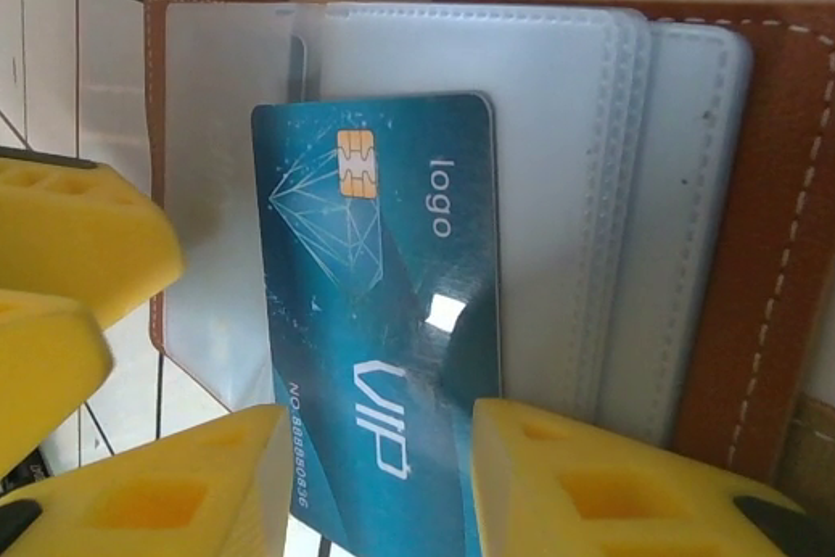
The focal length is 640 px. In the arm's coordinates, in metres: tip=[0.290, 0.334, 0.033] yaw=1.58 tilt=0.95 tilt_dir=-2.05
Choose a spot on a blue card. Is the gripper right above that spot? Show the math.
Blue card: pixel (370, 259)
Where the gripper would land: (436, 415)
Offset right in the picture ≈ -0.012 m
Offset up in the picture ≈ 0.024 m
Picture right, in the arm's axes = (cos(yaw), sin(yaw)) = (cos(1.58), sin(1.58)) = (-0.009, 1.000)
Picture up, in the arm's axes = (-sin(yaw), cos(yaw)) = (-1.000, -0.009)
Move = offset right * picture right + offset up * picture up = -0.012 * (-0.009, 1.000) + 0.024 * (-1.000, -0.009) = (-0.024, -0.012) m
New position = tip + move = (0.290, 0.334) + (-0.024, -0.012) = (0.266, 0.322) m
Length of the move = sqrt((-0.024)^2 + (-0.012)^2) = 0.027 m
Lined up (within 0.02 m)? 0.027 >= 0.02, so no
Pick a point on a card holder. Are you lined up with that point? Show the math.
Card holder: pixel (805, 211)
Where the gripper would land: (436, 415)
Offset right in the picture ≈ 0.047 m
Offset up in the picture ≈ 0.035 m
Picture right, in the arm's axes = (cos(yaw), sin(yaw)) = (cos(1.58), sin(1.58)) = (-0.009, 1.000)
Picture up, in the arm's axes = (-sin(yaw), cos(yaw)) = (-1.000, -0.009)
Move = offset right * picture right + offset up * picture up = 0.047 * (-0.009, 1.000) + 0.035 * (-1.000, -0.009) = (-0.035, 0.047) m
New position = tip + move = (0.290, 0.334) + (-0.035, 0.047) = (0.255, 0.381) m
Length of the move = sqrt((-0.035)^2 + 0.047^2) = 0.059 m
Lined up (within 0.02 m)? 0.059 >= 0.02, so no
